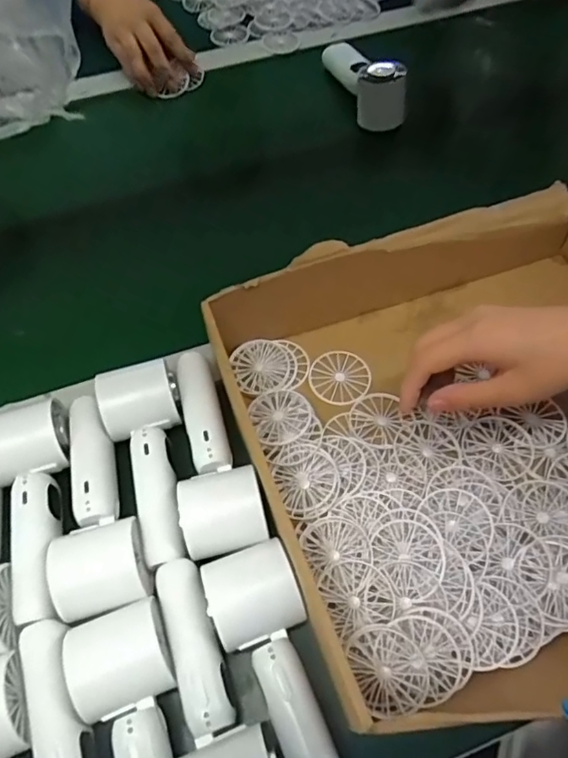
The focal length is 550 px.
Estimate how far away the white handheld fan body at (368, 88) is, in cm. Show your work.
Edges: (327, 46), (400, 125)
True size ~ 12.5 cm
Apparent size = sqrt((400 - 327)**2 + (125 - 46)**2) = 108 px
Depth = focal length * true size / apparent size = 550 * 12.5 / 108 = 63.7 cm
